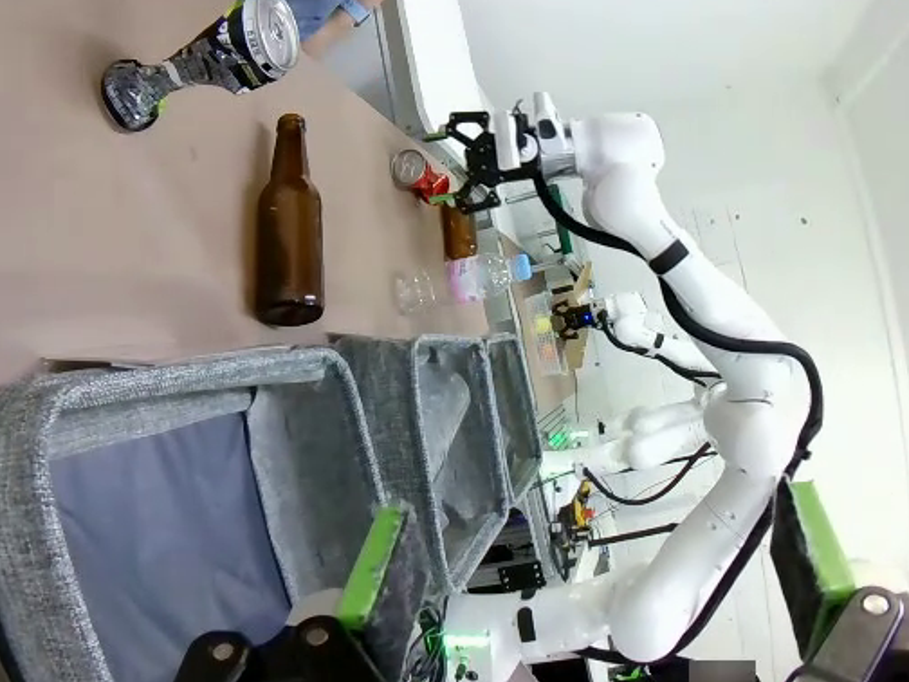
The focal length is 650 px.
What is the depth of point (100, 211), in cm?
34.3
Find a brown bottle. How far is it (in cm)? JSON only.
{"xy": [289, 291], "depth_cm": 48.8}
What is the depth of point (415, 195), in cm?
96.4
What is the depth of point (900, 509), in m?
2.942
